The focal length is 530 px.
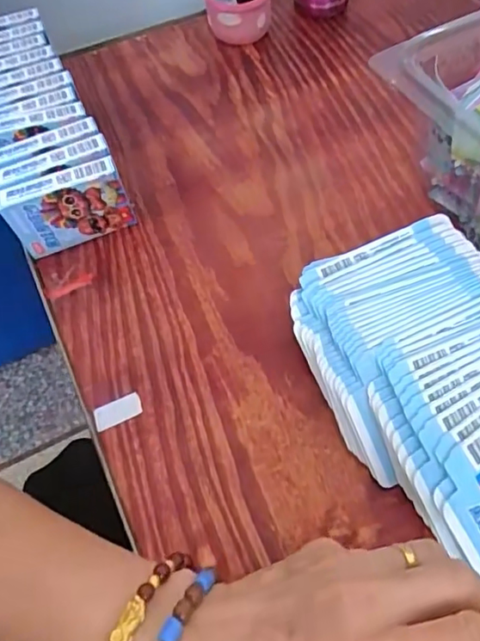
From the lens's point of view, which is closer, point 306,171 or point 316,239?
point 316,239

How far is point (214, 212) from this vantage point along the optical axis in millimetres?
470

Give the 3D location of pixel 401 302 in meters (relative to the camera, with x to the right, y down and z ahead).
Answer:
(0.115, -0.013, 0.367)

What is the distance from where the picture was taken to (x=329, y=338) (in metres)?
0.366

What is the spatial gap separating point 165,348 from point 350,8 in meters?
0.497

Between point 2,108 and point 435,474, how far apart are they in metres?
0.457

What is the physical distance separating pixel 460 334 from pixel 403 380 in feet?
0.172

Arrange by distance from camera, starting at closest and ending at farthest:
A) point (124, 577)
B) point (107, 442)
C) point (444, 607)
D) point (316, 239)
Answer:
point (444, 607)
point (124, 577)
point (107, 442)
point (316, 239)

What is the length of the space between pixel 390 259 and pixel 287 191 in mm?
144

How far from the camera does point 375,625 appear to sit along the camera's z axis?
212 millimetres

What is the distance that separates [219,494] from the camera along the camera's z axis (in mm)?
361

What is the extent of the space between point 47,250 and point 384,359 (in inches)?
11.69

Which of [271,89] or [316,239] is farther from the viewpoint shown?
[271,89]

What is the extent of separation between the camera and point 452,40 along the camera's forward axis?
0.373 metres

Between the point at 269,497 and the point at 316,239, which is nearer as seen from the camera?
the point at 269,497

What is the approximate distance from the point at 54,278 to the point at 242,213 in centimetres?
16.8

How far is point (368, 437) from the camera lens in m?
0.343

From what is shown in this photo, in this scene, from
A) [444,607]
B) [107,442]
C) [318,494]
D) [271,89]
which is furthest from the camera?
[271,89]

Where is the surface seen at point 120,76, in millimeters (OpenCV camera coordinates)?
(-146, -296, 627)

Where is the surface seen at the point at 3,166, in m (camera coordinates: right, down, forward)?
(-0.191, -0.126, 0.437)

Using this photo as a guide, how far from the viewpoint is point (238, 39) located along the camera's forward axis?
1.943 ft

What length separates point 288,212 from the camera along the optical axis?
471 millimetres

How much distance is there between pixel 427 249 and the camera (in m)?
0.389
